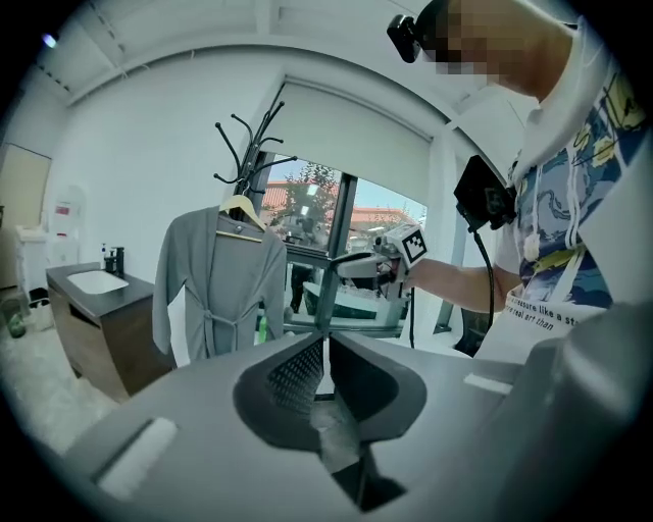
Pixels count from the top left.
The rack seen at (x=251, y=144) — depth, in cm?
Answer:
Roughly 53.8 cm from the viewpoint.
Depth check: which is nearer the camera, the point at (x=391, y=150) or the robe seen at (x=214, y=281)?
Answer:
It looks like the robe seen at (x=214, y=281) is nearer.
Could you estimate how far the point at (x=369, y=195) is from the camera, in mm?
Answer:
Roughly 1208 mm.
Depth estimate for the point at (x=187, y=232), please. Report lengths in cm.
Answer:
Approximately 40.4 cm.
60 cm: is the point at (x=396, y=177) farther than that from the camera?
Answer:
yes
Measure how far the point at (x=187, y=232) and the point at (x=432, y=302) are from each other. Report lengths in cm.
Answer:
Best guess: 161.7 cm.
